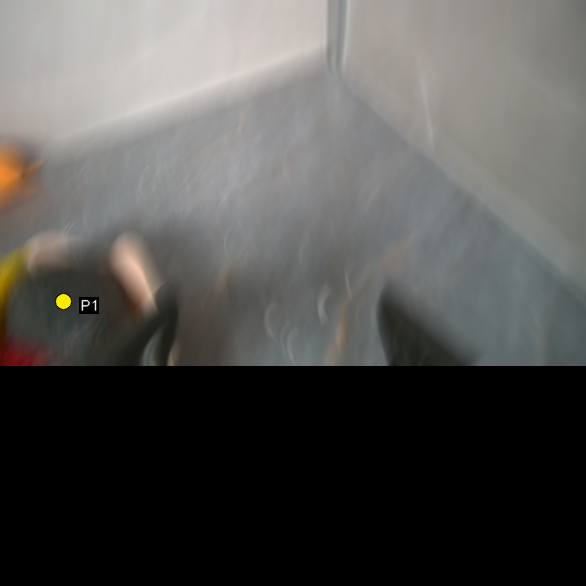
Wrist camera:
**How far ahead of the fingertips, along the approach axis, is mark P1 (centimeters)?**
2.1

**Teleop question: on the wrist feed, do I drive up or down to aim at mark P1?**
down

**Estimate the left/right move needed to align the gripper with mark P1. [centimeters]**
14.0 to the left

